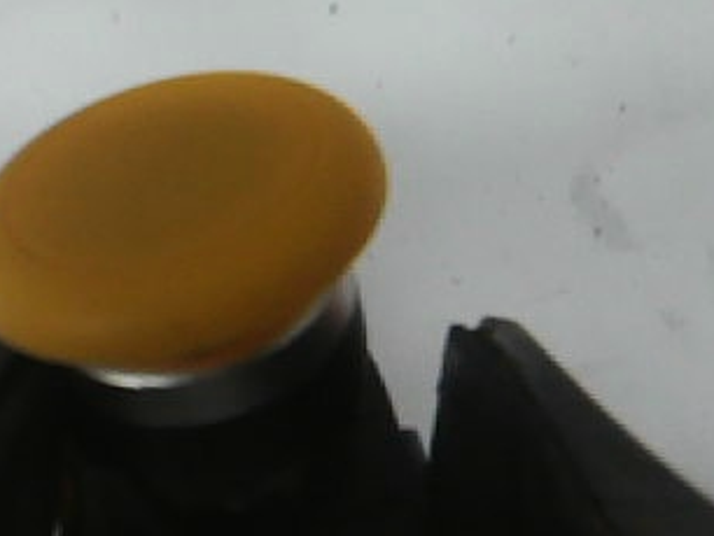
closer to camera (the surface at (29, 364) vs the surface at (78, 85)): the surface at (29, 364)
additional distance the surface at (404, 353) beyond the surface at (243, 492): 0.094 m
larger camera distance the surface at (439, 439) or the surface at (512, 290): the surface at (512, 290)
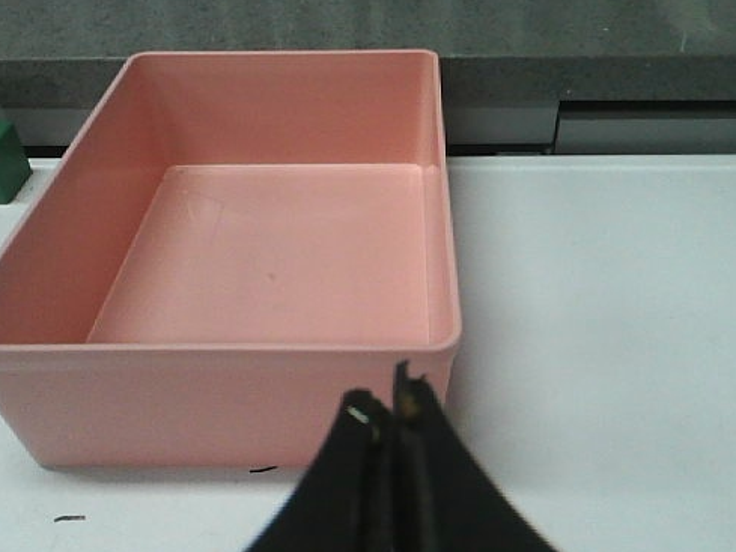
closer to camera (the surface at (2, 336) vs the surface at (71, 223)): the surface at (2, 336)
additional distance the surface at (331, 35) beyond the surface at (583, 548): 0.247 m
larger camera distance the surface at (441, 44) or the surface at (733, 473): the surface at (441, 44)
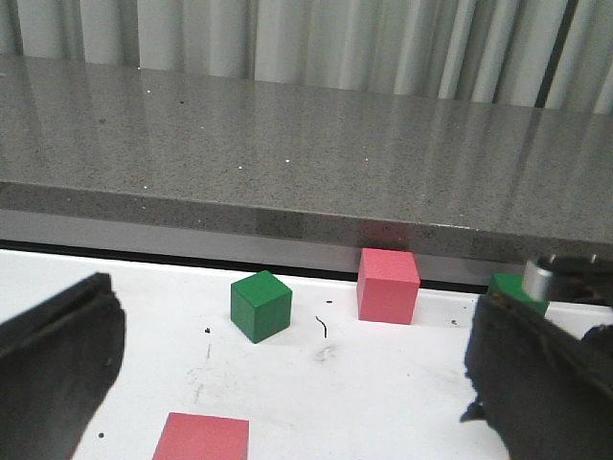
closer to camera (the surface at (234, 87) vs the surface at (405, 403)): the surface at (405, 403)
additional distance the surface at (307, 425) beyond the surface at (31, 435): 0.340 m
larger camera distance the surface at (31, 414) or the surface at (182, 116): the surface at (182, 116)
